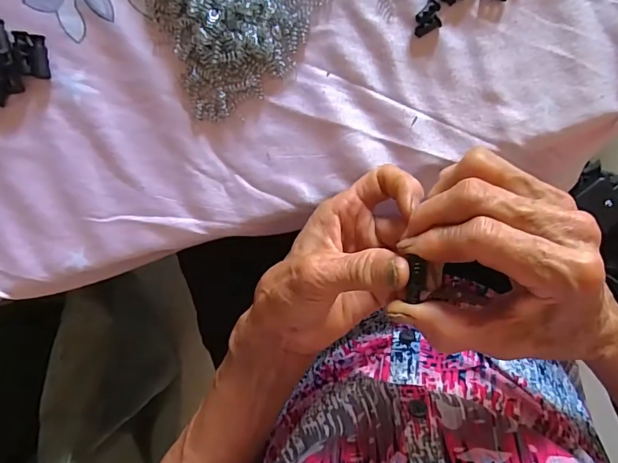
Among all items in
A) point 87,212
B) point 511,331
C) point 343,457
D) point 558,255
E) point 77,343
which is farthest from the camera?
point 77,343

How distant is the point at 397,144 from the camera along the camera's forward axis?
287mm

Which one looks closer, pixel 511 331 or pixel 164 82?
pixel 511 331

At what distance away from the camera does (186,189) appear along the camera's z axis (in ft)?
0.986

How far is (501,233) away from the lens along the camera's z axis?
0.185 meters

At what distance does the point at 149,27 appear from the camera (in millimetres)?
285

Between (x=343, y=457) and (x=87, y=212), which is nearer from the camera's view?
(x=343, y=457)

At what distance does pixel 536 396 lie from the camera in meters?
0.308

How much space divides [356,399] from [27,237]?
23.9 cm

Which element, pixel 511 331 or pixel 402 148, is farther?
pixel 402 148

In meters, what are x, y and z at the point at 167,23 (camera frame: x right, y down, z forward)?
(-0.084, -0.126, 0.281)

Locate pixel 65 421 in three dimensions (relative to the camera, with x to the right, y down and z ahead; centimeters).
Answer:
(-22.3, 17.7, 44.6)

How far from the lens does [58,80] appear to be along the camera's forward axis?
0.959 ft

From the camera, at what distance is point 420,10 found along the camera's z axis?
0.897 ft

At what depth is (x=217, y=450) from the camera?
12.26 inches

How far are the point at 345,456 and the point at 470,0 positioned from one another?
0.295 m

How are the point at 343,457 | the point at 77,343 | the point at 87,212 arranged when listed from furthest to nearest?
the point at 77,343
the point at 87,212
the point at 343,457

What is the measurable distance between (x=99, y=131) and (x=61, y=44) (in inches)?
2.21

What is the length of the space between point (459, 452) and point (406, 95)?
0.220m

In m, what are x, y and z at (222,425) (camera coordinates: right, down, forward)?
(-0.056, 0.129, 0.307)

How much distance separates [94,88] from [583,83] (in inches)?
12.32

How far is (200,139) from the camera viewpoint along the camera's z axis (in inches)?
11.60

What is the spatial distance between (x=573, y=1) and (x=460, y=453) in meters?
0.288
